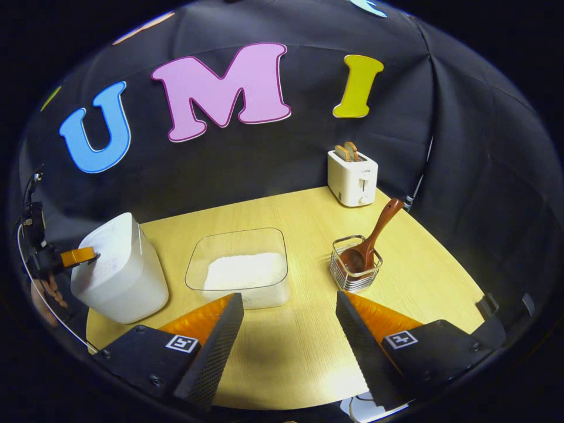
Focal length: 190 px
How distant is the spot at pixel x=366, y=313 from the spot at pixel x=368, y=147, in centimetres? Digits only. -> 76.0
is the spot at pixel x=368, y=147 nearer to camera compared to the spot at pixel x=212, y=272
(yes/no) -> no
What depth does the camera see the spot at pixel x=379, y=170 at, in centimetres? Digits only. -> 73.7
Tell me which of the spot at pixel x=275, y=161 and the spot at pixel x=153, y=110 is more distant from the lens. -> spot at pixel x=275, y=161
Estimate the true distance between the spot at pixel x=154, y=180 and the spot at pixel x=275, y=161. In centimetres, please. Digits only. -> 43.2
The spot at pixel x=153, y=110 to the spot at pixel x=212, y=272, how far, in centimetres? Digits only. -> 51.4
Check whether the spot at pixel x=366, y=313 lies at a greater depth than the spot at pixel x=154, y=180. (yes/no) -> no
